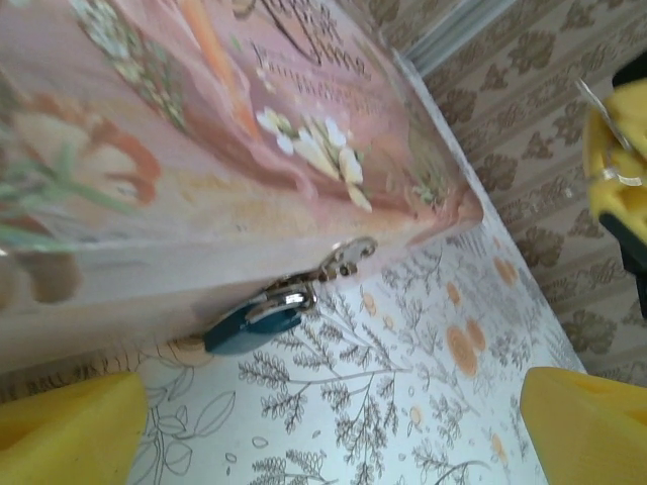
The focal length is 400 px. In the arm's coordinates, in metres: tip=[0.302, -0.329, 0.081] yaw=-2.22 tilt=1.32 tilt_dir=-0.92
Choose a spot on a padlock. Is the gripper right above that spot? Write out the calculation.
Padlock: pixel (249, 322)
Going straight down, the gripper lands at: (195, 446)
Gap right in the picture ~ -0.012 m (measured parallel to the ground, though from here the point appears right of the landing spot)
Gap up in the picture ~ 0.022 m
Picture right, in the arm's axes = (cos(yaw), sin(yaw)) = (cos(-2.22), sin(-2.22)) = (-0.605, -0.797)
Picture up, in the arm's axes = (-sin(yaw), cos(yaw)) = (0.797, -0.605)
Move = gap right * picture right + gap up * picture up = -0.012 * (-0.605, -0.797) + 0.022 * (0.797, -0.605) = (0.025, -0.004) m
Goal = tip + move = (0.302, -0.329) + (0.025, -0.004) = (0.327, -0.333) m
Length of the move = sqrt(0.025**2 + (-0.004)**2) = 0.025 m
Lined up (within 0.02 m)? 0.025 >= 0.02, so no
